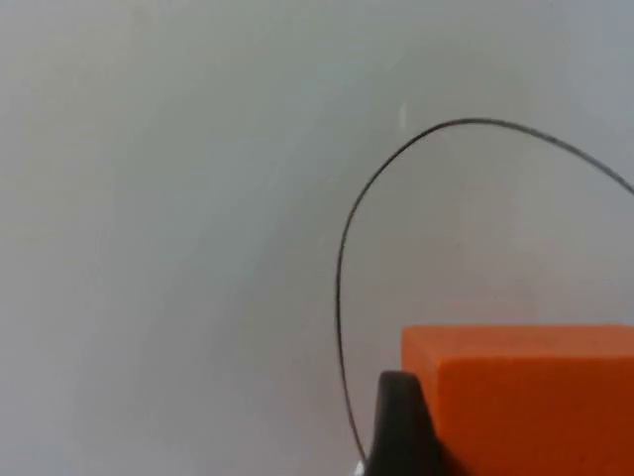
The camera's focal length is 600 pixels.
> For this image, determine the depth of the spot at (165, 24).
16.3cm.
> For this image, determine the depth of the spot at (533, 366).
10.0cm.
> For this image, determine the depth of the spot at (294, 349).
15.9cm.
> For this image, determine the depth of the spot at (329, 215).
15.9cm.
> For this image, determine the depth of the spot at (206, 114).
16.2cm.
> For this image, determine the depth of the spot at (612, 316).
15.5cm.
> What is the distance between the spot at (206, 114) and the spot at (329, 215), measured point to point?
4.3cm.
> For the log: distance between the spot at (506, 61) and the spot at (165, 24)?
9.1cm.
